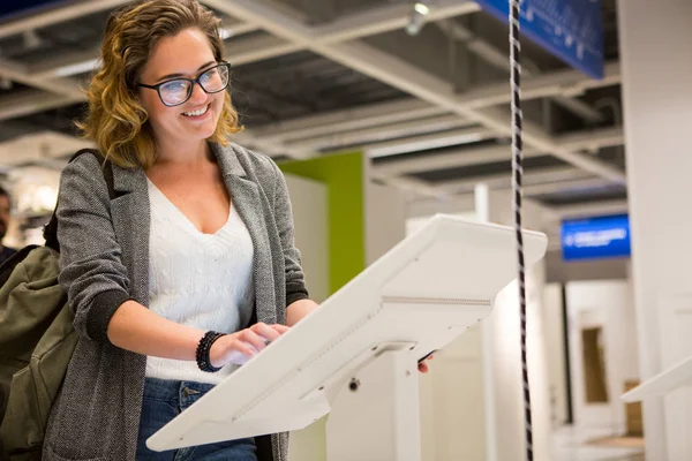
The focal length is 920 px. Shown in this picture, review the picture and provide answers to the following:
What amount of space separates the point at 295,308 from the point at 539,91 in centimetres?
740

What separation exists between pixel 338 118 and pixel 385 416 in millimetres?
8939

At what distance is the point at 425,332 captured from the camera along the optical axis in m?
1.32

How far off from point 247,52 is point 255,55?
0.26ft

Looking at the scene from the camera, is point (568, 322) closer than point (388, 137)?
No

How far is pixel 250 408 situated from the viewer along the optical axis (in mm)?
1194

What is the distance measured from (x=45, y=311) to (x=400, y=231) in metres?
5.29

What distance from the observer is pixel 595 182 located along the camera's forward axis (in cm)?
1395

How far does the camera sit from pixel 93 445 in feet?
4.89

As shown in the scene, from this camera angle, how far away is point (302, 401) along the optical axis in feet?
4.22

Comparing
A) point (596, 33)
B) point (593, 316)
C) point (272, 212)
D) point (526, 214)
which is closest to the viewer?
point (272, 212)

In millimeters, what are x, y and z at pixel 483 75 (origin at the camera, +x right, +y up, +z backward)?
(1410, 1587, -9438)

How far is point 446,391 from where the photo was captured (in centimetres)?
789

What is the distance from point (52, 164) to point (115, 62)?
1110 cm

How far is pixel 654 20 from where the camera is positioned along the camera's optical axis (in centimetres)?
588

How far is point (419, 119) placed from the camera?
10.3 meters

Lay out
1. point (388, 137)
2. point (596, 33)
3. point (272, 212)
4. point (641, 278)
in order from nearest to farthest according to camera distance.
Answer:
point (272, 212), point (641, 278), point (596, 33), point (388, 137)

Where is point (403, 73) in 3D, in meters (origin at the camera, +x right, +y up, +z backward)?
(0.51, 1.40, -8.21)

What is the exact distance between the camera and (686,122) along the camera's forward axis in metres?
5.66

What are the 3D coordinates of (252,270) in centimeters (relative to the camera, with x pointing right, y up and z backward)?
(-17, -7, -168)

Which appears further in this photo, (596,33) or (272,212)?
(596,33)

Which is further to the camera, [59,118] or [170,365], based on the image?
[59,118]

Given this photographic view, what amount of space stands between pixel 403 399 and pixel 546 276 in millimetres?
18682
